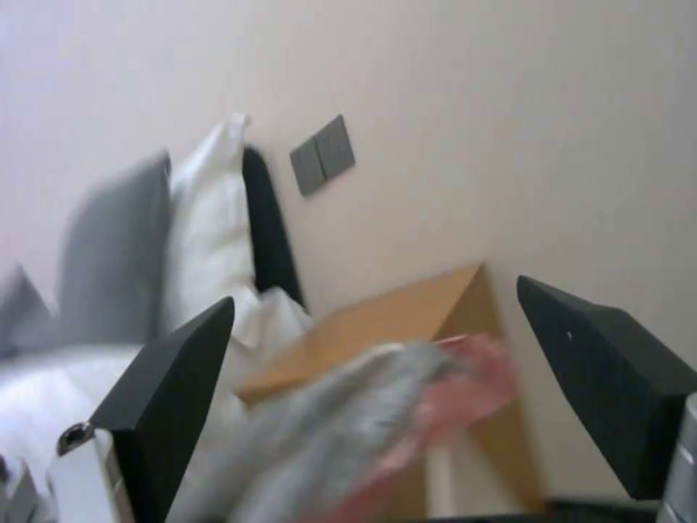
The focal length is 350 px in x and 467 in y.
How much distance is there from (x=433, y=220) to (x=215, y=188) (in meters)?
0.534

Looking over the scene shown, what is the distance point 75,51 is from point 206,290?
44.24 inches

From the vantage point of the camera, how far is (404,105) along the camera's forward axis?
73.5 centimetres

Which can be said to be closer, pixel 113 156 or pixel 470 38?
pixel 470 38

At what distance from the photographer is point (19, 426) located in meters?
0.429

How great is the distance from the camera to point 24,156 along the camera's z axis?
4.521ft

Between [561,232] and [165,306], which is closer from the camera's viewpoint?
[561,232]

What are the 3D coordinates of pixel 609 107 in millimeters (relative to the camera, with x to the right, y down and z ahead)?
(417, -186, 558)

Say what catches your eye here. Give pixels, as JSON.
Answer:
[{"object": "blurred bag", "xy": [378, 414]}]

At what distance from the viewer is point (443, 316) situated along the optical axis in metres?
0.502

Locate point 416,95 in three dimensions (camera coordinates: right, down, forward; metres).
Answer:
(0.137, -0.257, 0.719)

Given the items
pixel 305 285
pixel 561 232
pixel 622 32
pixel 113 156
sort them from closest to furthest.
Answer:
1. pixel 622 32
2. pixel 561 232
3. pixel 305 285
4. pixel 113 156

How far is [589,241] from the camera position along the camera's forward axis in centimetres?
60.5

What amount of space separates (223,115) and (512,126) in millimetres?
775

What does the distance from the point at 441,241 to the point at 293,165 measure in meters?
0.411

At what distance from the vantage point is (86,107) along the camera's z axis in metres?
1.205

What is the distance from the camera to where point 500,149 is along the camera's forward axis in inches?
25.77

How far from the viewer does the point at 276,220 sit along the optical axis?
3.147ft
